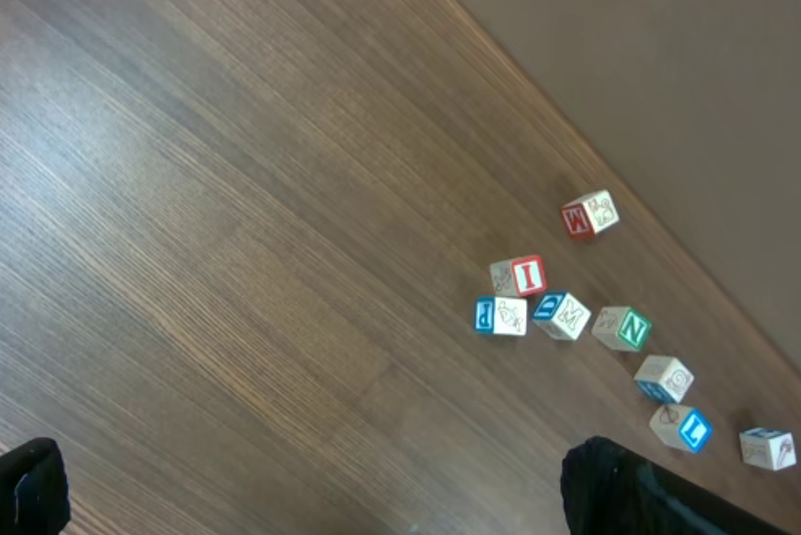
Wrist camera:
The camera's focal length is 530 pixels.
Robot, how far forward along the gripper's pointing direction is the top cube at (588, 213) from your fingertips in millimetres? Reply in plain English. Approximately 368 millimetres.
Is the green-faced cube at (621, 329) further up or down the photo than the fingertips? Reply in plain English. The green-faced cube at (621, 329) is further up in the photo.
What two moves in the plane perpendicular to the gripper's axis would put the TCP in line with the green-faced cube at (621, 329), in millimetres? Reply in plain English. Move the gripper 259 millimetres right and 169 millimetres down.
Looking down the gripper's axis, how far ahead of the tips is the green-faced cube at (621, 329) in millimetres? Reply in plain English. Approximately 324 millimetres.
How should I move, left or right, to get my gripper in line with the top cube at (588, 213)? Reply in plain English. Right, I think.
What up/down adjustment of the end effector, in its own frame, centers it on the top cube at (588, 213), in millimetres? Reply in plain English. The up/down offset of the top cube at (588, 213) from the tool axis, in the gripper's frame, is 78 millimetres down.
